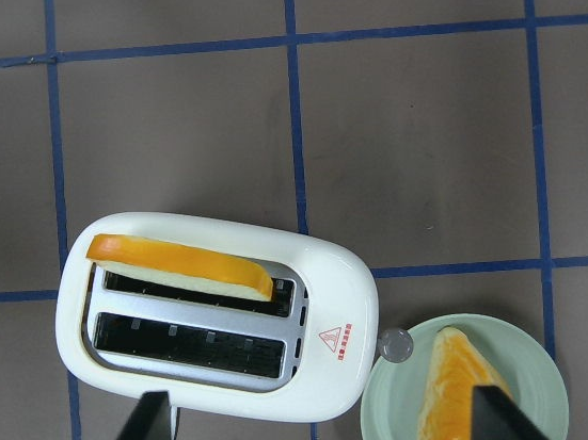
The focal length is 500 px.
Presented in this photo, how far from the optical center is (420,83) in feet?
1.619

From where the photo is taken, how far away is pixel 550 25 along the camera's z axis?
493mm

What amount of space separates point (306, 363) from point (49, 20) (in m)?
0.423

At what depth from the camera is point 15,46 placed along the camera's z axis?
492 millimetres

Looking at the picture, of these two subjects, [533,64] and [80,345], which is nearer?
[80,345]

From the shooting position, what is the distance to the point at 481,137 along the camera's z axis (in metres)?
0.495

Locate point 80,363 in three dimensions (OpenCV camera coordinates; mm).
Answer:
(-145, 98, 332)

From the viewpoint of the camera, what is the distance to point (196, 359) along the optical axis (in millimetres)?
343

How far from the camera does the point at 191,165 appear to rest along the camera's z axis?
0.495 metres

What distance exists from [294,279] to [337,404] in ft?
0.289

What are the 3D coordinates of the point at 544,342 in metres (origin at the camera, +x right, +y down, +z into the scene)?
(0.249, 0.122, 0.498)

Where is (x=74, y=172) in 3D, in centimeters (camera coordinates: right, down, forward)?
(-22.2, -4.9, 49.5)

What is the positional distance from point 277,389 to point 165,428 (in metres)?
0.200

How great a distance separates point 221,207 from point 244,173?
0.042 metres

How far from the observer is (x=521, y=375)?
0.492 m

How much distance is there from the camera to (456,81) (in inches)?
19.43

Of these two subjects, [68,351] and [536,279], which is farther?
[536,279]

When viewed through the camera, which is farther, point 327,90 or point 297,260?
point 327,90

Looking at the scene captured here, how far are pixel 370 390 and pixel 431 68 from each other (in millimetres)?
322

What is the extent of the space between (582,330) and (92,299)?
457 mm

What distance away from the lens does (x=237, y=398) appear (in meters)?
0.331
